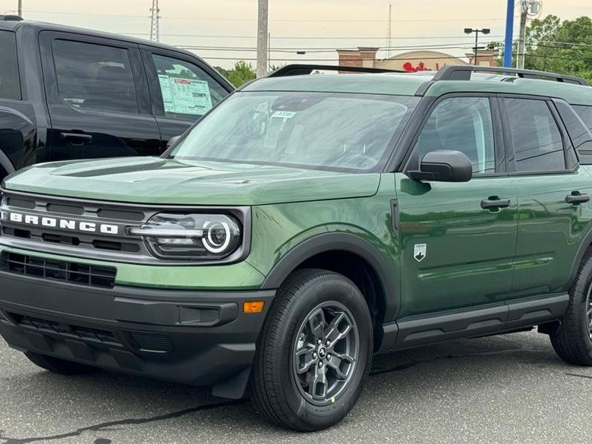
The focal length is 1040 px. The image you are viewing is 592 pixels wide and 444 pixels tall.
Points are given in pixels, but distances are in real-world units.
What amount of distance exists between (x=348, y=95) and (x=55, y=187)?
6.27 feet

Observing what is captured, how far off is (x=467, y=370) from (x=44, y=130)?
3452mm

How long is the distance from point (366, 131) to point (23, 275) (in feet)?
6.67

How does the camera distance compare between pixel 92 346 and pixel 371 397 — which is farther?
pixel 371 397

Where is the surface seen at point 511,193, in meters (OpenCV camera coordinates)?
(1.29, -0.17, 6.17)

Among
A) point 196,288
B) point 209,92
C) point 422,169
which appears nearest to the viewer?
point 196,288

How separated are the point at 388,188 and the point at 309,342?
937 millimetres

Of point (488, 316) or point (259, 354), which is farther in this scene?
point (488, 316)

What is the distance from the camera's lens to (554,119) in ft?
22.6

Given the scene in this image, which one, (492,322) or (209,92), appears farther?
(209,92)

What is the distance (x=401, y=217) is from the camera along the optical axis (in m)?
5.48

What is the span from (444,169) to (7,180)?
2.28m

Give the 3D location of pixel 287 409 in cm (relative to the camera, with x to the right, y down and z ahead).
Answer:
(-4, 89, 493)

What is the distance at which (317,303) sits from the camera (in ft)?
16.5

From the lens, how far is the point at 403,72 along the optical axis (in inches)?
257

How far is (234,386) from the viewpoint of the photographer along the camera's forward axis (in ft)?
16.0

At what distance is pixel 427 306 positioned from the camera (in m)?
5.71

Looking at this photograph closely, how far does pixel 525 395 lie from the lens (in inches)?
242

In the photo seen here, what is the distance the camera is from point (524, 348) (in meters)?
7.56

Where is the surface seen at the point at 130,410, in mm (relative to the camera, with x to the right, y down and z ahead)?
(-851, 970, 5352)

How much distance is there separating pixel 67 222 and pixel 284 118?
1.67 meters

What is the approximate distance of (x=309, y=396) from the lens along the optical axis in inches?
200

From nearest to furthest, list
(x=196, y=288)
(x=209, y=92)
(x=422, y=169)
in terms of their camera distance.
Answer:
(x=196, y=288) → (x=422, y=169) → (x=209, y=92)
